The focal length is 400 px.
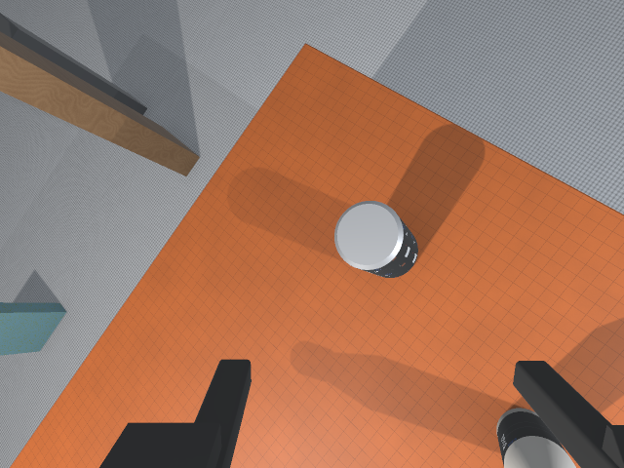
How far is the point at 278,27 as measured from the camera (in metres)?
1.519

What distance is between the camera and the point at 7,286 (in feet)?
6.015

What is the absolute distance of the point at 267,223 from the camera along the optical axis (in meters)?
0.551

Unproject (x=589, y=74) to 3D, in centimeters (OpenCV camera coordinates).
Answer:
(76.6, -44.0, 110.4)

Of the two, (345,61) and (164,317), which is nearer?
(164,317)

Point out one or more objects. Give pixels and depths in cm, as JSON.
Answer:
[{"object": "bottle", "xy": [528, 442], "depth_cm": 30.8}, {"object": "can", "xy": [375, 240], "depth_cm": 36.7}]

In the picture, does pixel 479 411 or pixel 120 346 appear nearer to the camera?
pixel 479 411

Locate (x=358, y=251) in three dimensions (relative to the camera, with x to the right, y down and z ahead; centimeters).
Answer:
(4.3, 1.6, 37.2)

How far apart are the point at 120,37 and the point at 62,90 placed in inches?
38.88

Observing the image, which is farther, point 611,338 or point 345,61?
point 345,61

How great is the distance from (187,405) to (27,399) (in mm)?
1578

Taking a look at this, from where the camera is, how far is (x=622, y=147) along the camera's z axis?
1046 millimetres

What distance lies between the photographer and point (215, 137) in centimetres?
153.9

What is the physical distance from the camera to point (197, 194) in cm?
152.6

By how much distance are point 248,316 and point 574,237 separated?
0.395 meters

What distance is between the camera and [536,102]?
114.1cm

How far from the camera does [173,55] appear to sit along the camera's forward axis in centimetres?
169.7

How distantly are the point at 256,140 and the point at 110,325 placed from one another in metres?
0.365
